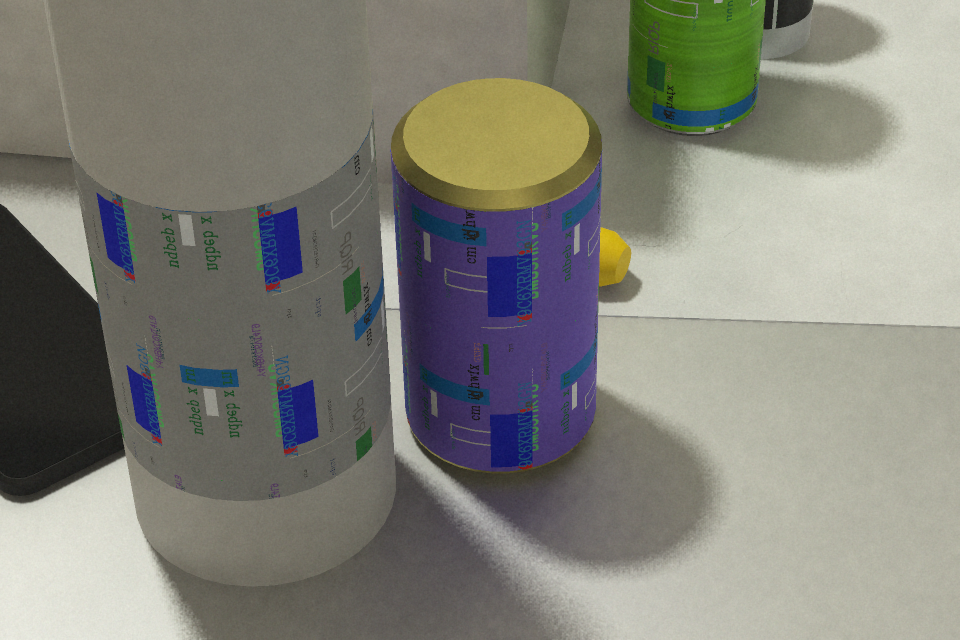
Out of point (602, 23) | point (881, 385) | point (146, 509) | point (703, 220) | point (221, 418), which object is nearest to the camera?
point (221, 418)

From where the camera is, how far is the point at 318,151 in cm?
59.4

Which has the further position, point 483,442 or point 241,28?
point 483,442

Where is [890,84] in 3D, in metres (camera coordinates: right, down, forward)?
(0.170, -0.097, 0.893)

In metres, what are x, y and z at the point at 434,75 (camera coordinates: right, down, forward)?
(-0.017, -0.092, 0.811)

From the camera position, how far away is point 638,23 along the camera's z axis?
0.846 m

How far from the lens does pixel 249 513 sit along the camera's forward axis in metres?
0.673

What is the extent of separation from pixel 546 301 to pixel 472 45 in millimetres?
156

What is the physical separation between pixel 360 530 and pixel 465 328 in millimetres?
76

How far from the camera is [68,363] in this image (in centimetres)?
76.4

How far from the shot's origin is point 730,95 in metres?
0.854

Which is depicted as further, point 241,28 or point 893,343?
point 893,343

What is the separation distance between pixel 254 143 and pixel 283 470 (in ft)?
0.409

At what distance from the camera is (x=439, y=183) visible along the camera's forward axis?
2.147ft

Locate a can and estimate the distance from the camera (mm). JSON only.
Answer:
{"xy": [498, 272], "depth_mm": 666}

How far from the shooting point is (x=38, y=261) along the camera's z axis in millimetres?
806

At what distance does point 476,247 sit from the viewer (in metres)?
0.661

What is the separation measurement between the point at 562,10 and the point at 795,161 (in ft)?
0.416
